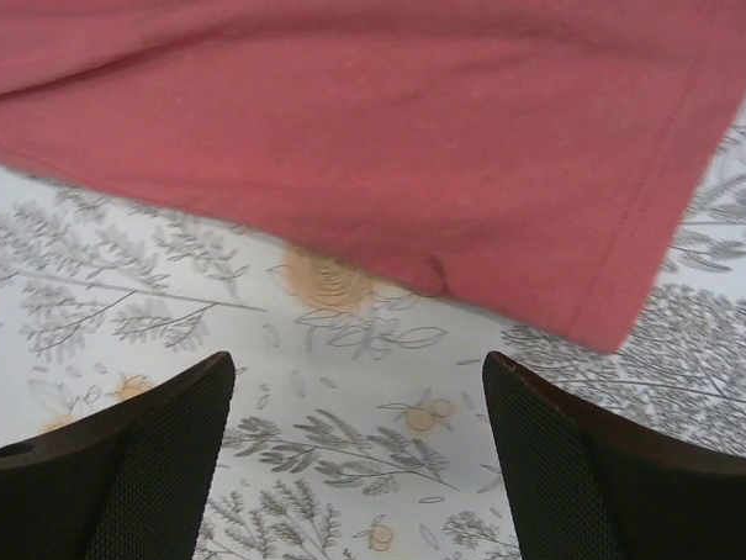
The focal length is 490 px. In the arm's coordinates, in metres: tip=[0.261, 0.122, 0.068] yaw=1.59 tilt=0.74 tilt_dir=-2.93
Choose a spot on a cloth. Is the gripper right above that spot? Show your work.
Cloth: at (500, 154)
Spot straight below the gripper: (382, 327)
Error right in the image ≈ 0.045 m
Error up in the image ≈ 0.069 m
Image right, in the arm's axes = (cos(yaw), sin(yaw)) = (cos(1.59), sin(1.59)) = (-0.019, 1.000)
Image up, in the arm's axes = (-sin(yaw), cos(yaw)) = (-1.000, -0.019)
Move = error right * image right + error up * image up = 0.045 * (-0.019, 1.000) + 0.069 * (-1.000, -0.019) = (-0.070, 0.044) m
New position = tip + move = (0.261, 0.122) + (-0.070, 0.044) = (0.191, 0.166) m
Length of the move = sqrt((-0.070)^2 + 0.044^2) = 0.083 m
Lined up (within 0.02 m)? 0.083 >= 0.02, so no
